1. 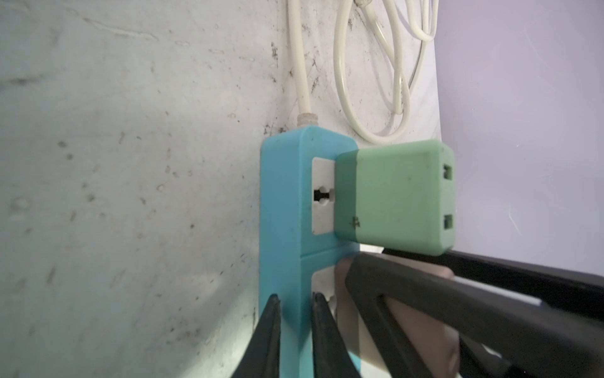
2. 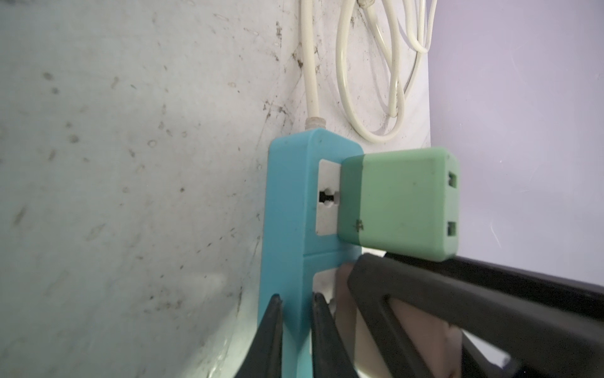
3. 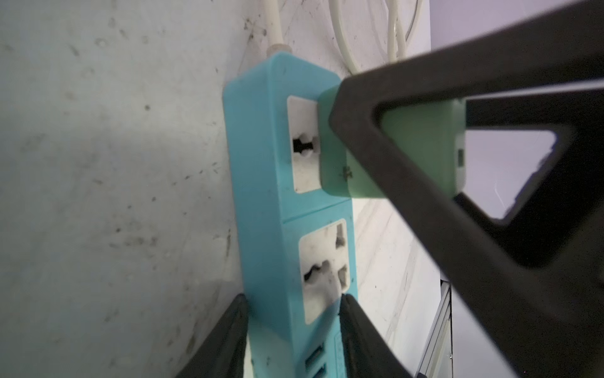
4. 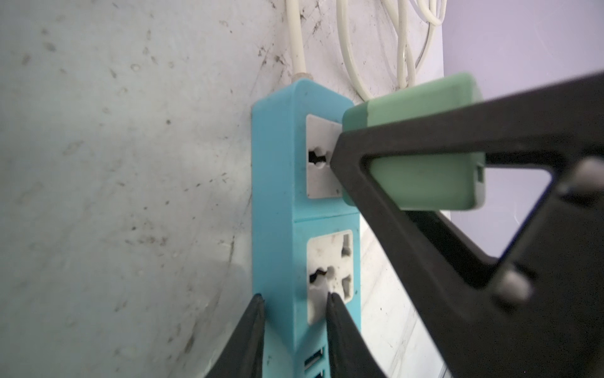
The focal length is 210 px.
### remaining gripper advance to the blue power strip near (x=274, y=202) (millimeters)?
19mm

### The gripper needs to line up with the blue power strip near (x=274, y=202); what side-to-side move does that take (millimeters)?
left by 9mm

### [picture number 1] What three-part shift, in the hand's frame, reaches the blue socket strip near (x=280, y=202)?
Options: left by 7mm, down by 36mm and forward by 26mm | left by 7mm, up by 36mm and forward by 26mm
left by 7mm, up by 36mm and forward by 26mm

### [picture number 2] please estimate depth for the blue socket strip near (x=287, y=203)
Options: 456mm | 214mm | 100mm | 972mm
100mm

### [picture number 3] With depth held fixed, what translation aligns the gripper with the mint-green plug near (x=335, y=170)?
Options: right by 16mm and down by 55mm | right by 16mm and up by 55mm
right by 16mm and up by 55mm

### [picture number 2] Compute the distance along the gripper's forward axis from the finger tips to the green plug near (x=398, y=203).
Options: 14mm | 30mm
14mm

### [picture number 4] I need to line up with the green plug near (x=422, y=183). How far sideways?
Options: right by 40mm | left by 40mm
right by 40mm

